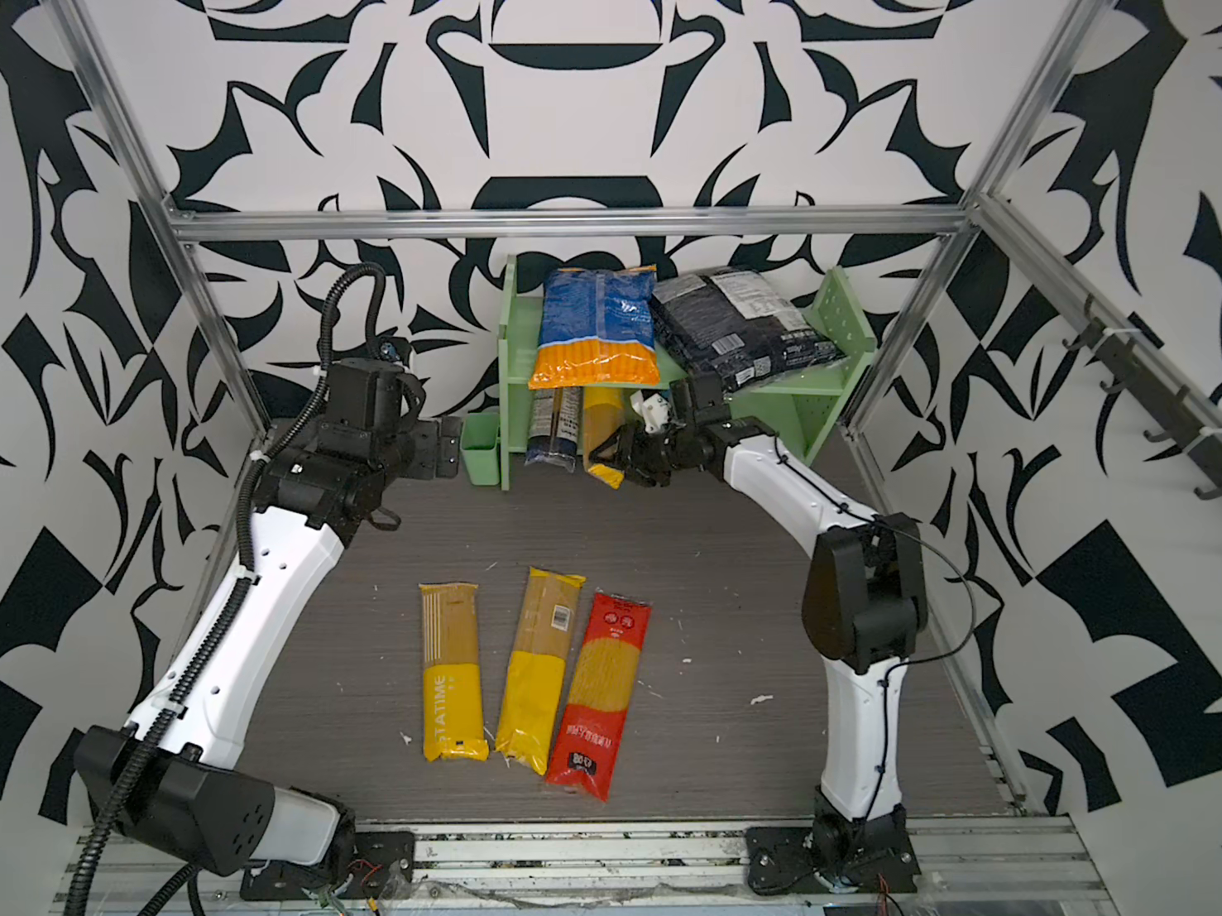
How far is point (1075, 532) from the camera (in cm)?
74.3
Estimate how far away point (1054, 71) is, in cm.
78.4
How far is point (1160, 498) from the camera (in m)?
0.675
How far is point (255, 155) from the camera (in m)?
0.892
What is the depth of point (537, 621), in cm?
93.6
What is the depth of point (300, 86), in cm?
82.1
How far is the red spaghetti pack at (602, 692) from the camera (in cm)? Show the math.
Physical size ≈ 8.8 cm
Endpoints: (571, 685), (632, 700)
Size in pixels = √((632 - 571)² + (700 - 685)²) = 63 px
Focal length ≈ 630 px
Distance from the camera = focal length · physical size / size in pixels = 630 · 8.8 / 63 = 88.0 cm
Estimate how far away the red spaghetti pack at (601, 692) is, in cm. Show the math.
Physical size ≈ 28.2 cm
Endpoints: (577, 788), (625, 595)
Size in pixels = √((625 - 577)² + (788 - 595)²) = 199 px
Distance from the camera = focal length · physical size / size in pixels = 630 · 28.2 / 199 = 89.3 cm
